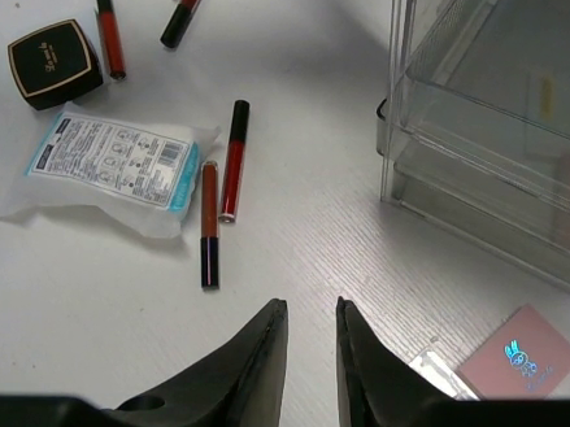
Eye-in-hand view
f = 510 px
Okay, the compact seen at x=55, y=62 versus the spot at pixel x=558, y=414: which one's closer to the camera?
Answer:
The spot at pixel x=558, y=414.
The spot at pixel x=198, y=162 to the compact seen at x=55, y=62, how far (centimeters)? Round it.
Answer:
16cm.
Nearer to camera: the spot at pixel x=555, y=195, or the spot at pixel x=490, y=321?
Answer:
The spot at pixel x=555, y=195.
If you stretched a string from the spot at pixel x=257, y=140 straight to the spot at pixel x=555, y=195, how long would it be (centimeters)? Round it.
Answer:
24cm.
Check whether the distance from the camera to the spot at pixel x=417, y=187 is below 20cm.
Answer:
No.
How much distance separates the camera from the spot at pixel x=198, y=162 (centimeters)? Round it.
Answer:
41cm.
